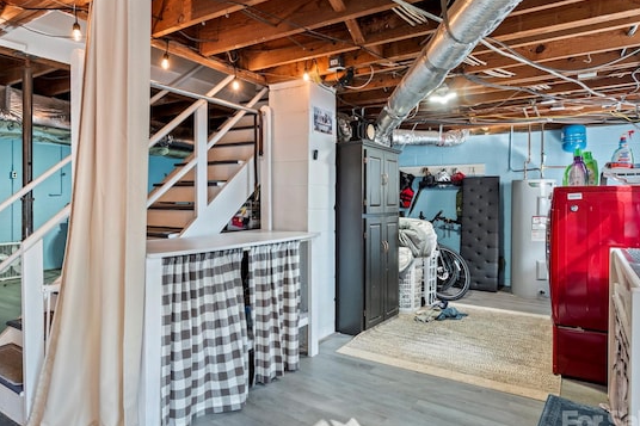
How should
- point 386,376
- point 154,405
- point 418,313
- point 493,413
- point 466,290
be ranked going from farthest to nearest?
point 466,290, point 418,313, point 386,376, point 493,413, point 154,405

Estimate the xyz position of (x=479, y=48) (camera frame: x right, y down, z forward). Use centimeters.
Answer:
(126, -130, 350)

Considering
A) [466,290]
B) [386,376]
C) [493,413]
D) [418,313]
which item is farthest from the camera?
[466,290]

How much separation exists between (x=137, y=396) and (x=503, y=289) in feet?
18.5

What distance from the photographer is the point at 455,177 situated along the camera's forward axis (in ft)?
22.5

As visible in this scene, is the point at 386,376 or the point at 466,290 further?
the point at 466,290

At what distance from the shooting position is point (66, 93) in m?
4.93

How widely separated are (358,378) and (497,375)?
1.07 meters

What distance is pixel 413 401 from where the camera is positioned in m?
2.85

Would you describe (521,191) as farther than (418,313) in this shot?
Yes

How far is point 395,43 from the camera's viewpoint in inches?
140

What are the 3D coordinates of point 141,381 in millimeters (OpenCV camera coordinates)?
(-962, 906, 2252)

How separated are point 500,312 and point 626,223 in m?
2.37

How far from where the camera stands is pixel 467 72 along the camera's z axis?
3.93 m

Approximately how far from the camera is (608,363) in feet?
9.56

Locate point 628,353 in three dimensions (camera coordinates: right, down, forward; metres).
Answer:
(1.11, 0.51, 1.58)

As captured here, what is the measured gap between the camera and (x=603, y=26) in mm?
2996

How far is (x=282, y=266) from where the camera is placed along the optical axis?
3.28m

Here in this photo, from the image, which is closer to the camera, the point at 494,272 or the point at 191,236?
the point at 191,236

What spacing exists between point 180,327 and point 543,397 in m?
2.45

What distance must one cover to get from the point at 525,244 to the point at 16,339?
5.97m

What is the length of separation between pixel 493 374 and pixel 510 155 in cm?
428

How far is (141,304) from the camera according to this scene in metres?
2.18
